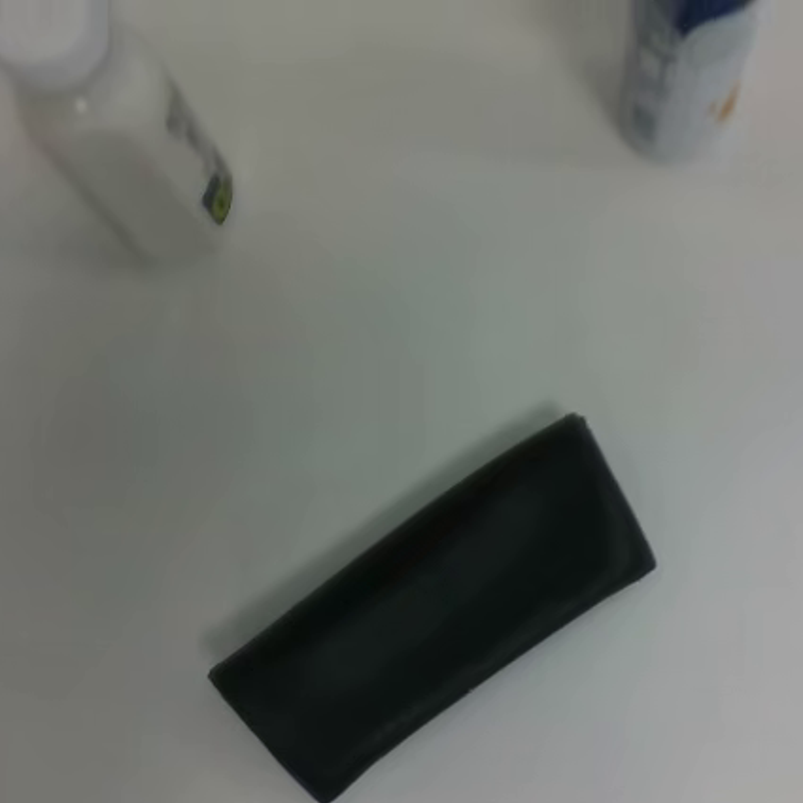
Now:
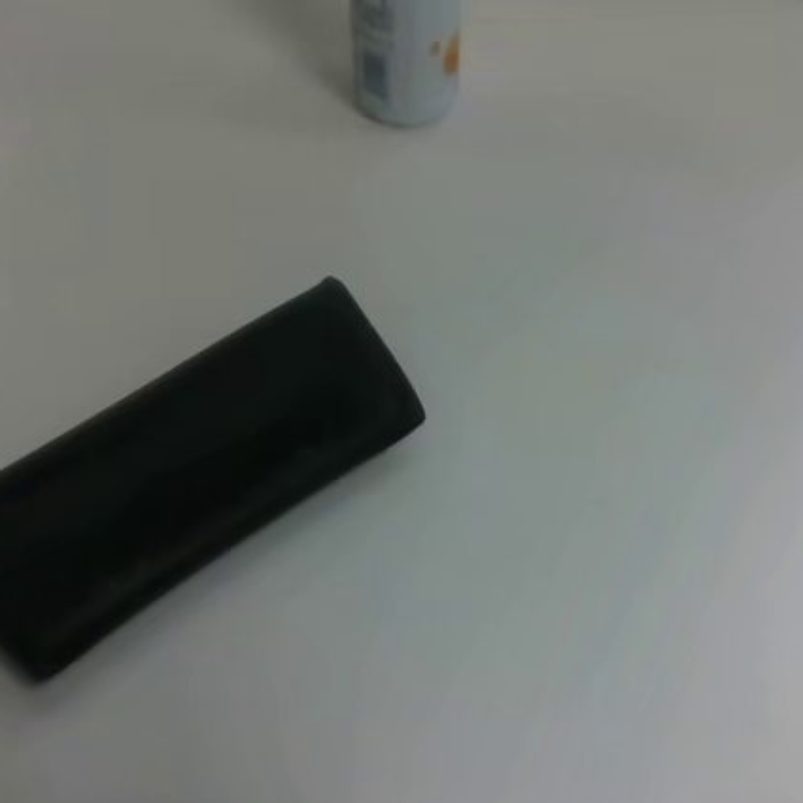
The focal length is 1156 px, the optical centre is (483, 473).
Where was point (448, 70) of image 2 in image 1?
[722, 118]
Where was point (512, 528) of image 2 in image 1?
[731, 674]
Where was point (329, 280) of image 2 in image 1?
[572, 417]
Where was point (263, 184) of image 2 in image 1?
[519, 238]
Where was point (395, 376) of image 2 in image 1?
[634, 526]
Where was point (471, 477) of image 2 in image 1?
[697, 614]
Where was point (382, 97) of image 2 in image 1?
[649, 141]
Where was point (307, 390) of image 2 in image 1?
[550, 540]
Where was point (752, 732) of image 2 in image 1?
out of view
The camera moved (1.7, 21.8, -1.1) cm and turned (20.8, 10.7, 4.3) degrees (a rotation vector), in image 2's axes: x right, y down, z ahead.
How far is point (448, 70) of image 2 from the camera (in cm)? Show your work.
In image 1: (722, 118)
Lens distortion: small
Without the rotation = (722, 118) rotated by (-20.8, -10.7, -4.3) degrees = (485, 544)
Disparity in y = 544 - 70 = 474 px
Pixels from centre = 544 - 473 = 71 px
Depth = (focal length * move down - pixels from centre * move ahead) / disparity = (1156 * 21.8 - 71 * (-1.1)) / 474 = (25200.8 - (-78.1)) / 474 = 25278.9 / 474 = 53.3 cm
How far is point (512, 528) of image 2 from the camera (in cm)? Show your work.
In image 1: (731, 674)
Lens distortion: small
Without the rotation = (731, 674) rotated by (-20.8, -10.7, -4.3) degrees = (561, 1133)
Disparity in y = 1133 - 528 = 605 px
Pixels from centre = 1133 - 473 = 660 px
Depth = (focal length * move down - pixels from centre * move ahead) / disparity = (1156 * 21.8 - 660 * (-1.1)) / 605 = (25200.8 - (-726)) / 605 = 25926.8 / 605 = 42.9 cm
